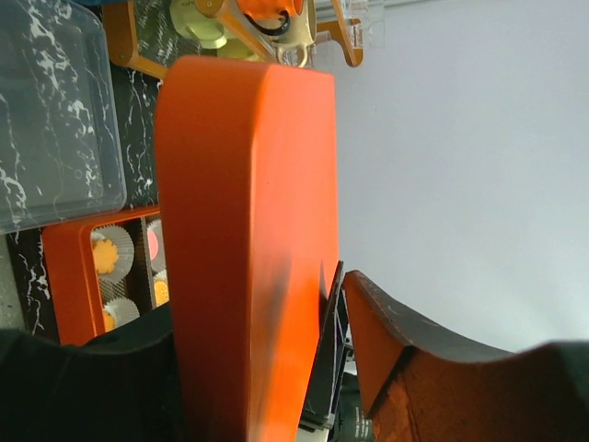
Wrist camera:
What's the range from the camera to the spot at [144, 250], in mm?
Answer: 470 mm, roughly.
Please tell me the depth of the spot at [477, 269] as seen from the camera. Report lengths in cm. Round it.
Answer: Maybe 94 cm.
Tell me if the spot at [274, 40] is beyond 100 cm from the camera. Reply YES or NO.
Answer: NO
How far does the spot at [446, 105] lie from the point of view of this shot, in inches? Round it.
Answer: The camera is 35 in from the spot at [446, 105].
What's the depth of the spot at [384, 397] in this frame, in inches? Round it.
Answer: 3 in or so.
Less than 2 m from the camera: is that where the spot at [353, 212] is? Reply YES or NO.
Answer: YES
